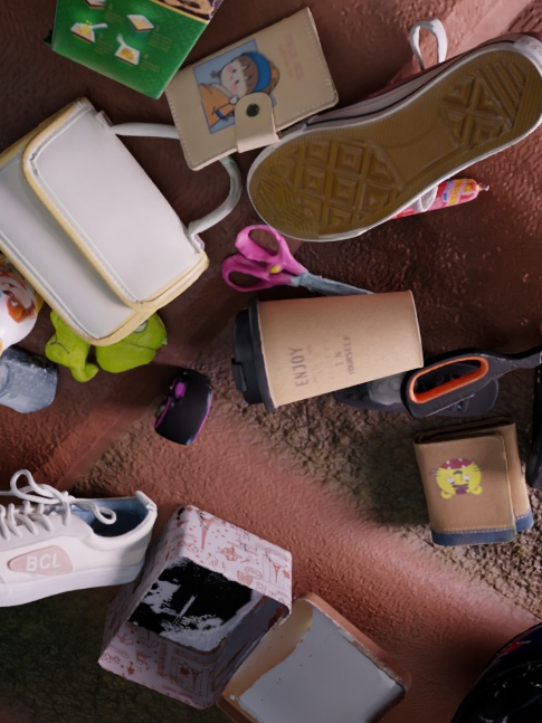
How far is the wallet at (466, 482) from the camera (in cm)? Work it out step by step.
Edges: (463, 423), (487, 543)
Real size across the line of sight ≈ 10.8 cm
Apparent size = √((487 - 463)² + (543 - 423)²) = 122 px
Focal length ≈ 1030 px
Depth = focal length · real size / apparent size = 1030 · 10.8 / 122 = 91.2 cm
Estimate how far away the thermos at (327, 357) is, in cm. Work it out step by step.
Edges: (233, 359), (422, 344)
Real size across the line of sight ≈ 14.9 cm
Apparent size = √((422 - 233)² + (359 - 344)²) = 190 px
Depth = focal length · real size / apparent size = 1030 · 14.9 / 190 = 80.8 cm
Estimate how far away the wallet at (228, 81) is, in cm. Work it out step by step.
Edges: (174, 128), (324, 54)
Real size across the line of sight ≈ 11.6 cm
Apparent size = √((324 - 174)² + (128 - 54)²) = 167 px
Depth = focal length · real size / apparent size = 1030 · 11.6 / 167 = 71.5 cm
